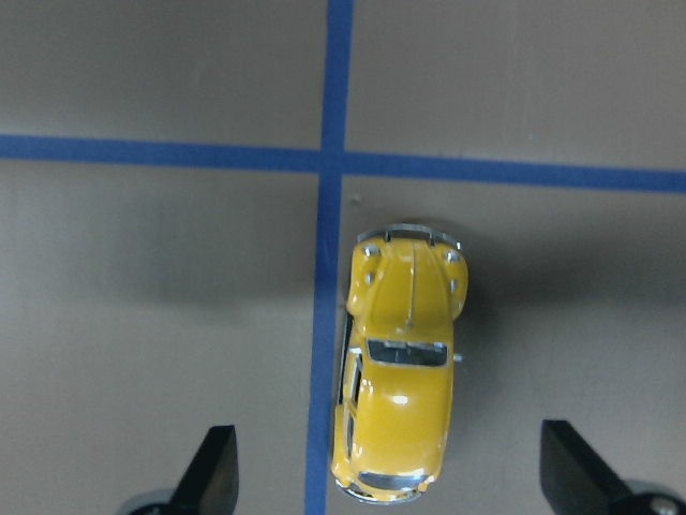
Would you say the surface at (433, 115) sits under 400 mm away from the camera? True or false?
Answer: True.
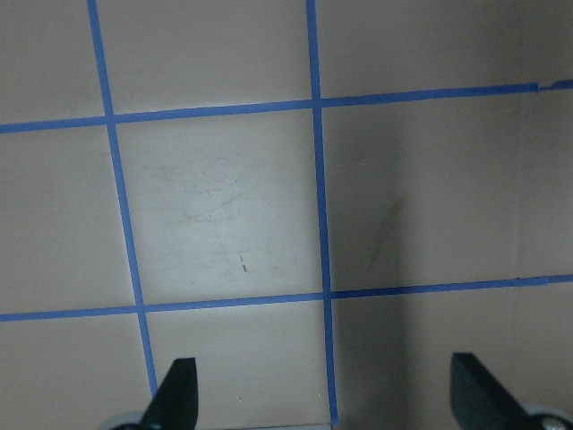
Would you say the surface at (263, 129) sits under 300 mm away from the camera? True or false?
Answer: False.
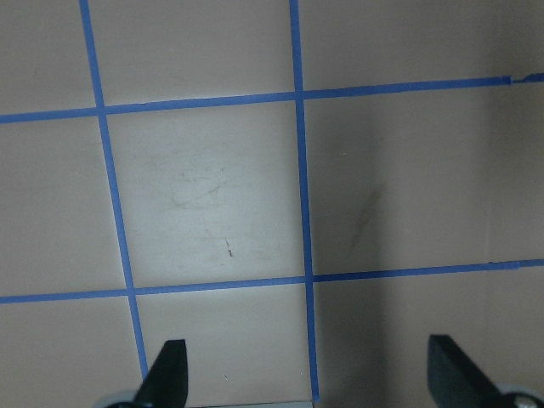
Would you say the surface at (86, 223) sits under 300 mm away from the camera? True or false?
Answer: False.
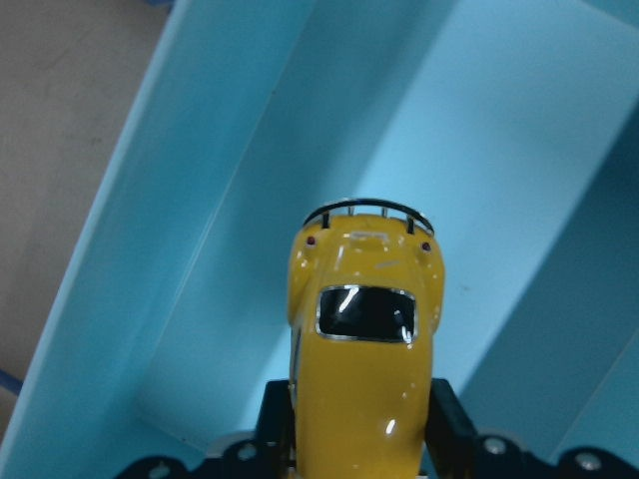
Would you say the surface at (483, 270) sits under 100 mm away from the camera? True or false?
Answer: False.
